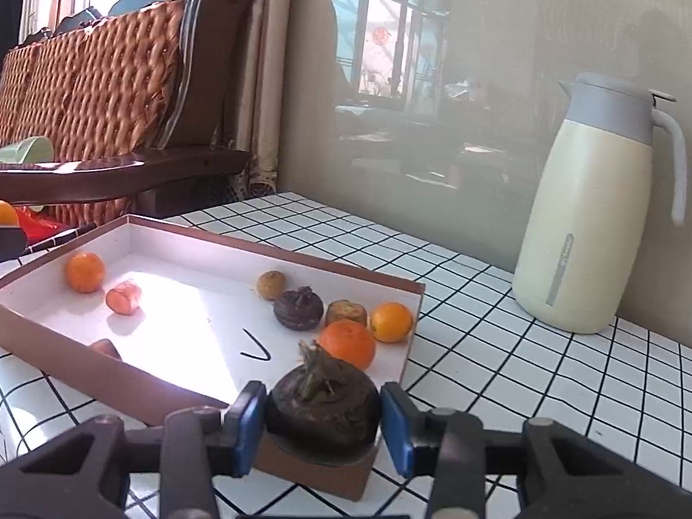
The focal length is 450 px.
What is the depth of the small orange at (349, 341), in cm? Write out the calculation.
Physical size ≈ 4.2 cm
Endpoints: (323, 329), (374, 353)
Size in the image = √((374 − 323)² + (353 − 329)²) = 56 px
Depth = focal length × physical size ÷ size in the image = 450 × 4.2 ÷ 56 = 33.8 cm
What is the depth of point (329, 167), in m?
0.768
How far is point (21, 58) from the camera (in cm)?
129.6
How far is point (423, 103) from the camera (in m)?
0.623
